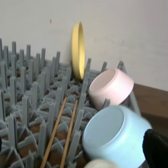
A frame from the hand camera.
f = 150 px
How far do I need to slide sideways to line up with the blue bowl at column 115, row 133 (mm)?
right: 66 millimetres
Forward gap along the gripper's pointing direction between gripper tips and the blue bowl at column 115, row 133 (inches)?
about 3.8 inches
